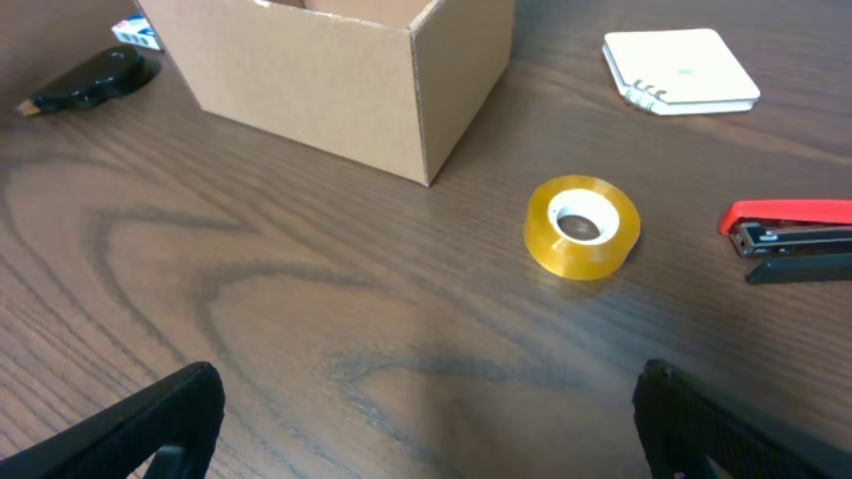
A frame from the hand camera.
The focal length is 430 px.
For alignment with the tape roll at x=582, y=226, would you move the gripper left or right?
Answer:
Hmm, right.
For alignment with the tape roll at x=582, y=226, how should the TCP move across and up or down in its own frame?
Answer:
It's 8.7 cm to the right and 2.2 cm down in the gripper's frame.
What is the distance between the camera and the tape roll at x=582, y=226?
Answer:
I'd estimate 23.7 cm.
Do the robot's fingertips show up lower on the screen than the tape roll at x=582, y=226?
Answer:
Yes.
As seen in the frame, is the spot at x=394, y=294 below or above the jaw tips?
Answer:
In the frame, the spot at x=394, y=294 is above the jaw tips.
